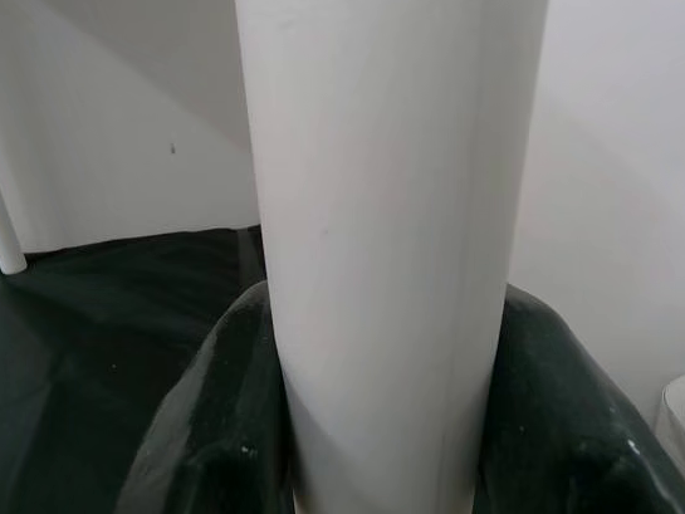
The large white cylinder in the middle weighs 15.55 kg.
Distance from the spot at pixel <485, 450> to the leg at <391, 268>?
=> 1.3 in
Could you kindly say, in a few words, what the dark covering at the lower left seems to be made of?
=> Dark fabric or thin sheeting
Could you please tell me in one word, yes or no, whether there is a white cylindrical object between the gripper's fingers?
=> Yes
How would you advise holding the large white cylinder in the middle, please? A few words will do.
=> Grip it firmly from both sides.
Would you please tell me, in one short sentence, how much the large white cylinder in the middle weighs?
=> The large white cylinder weighs 15.55 kg.
